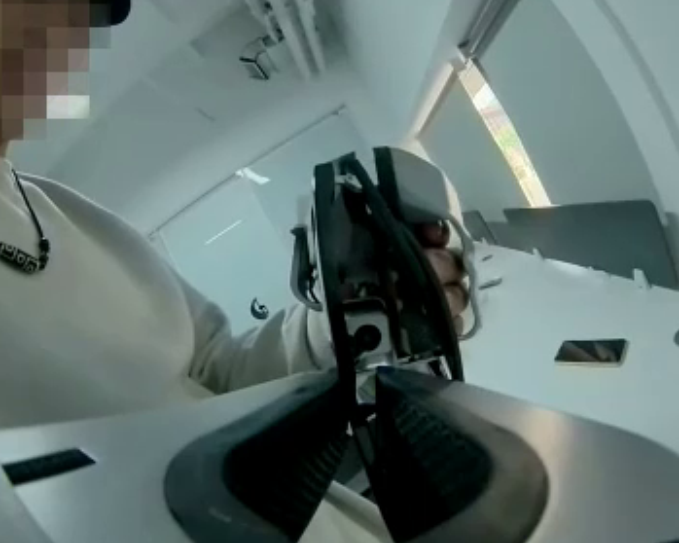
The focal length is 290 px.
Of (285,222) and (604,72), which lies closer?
(604,72)

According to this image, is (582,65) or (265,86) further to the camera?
(265,86)

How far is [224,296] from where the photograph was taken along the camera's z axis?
2.695 m

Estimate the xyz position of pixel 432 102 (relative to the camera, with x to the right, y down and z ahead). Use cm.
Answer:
(59.4, -107.1, 161.8)

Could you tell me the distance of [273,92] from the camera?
2.309m

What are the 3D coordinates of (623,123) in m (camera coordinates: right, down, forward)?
(0.853, -0.413, 0.582)

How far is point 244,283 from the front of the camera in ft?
8.709

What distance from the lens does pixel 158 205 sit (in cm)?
258.1

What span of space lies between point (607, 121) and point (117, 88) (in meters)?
3.503

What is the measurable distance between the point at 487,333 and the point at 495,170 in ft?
3.458

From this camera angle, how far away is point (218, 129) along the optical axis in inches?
94.58

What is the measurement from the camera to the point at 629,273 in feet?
1.897

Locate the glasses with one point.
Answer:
(374, 236)

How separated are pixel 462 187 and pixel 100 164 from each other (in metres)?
3.513

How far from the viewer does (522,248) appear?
1.209 m

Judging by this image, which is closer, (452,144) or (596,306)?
(596,306)

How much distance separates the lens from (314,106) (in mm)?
2315

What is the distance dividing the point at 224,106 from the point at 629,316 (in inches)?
118.51
